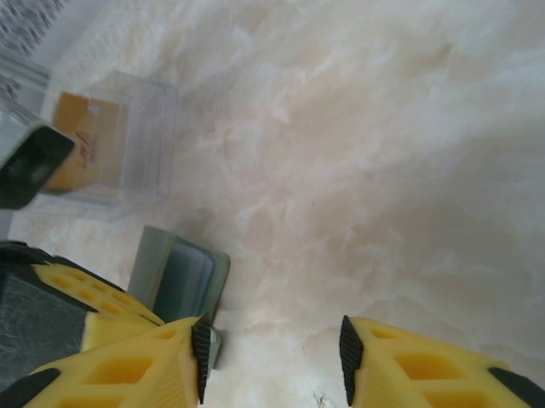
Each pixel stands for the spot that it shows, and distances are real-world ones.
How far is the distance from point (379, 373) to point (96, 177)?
267 mm

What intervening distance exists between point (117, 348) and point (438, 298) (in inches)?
4.13

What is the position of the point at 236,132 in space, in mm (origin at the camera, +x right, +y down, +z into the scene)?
(-24, -50, 222)

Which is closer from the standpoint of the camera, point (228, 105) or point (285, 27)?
point (285, 27)

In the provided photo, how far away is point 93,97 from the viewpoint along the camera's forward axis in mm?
288

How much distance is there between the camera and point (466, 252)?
118 mm

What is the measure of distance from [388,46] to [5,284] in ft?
0.630

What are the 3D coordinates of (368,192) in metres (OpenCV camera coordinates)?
(0.042, -0.007, 0.148)

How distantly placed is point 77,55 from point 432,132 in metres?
0.647

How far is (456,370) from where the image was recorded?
0.064m

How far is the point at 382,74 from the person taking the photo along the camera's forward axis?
0.519 ft

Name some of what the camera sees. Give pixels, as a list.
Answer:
- clear box (146, 111)

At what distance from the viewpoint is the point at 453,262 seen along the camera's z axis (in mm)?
119

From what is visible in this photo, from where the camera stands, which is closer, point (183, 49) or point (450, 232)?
point (450, 232)

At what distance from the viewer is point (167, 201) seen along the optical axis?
0.260m

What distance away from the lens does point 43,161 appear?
0.153 metres

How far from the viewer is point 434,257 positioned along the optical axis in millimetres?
124

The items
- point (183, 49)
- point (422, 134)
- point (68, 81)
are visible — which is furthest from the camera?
point (68, 81)
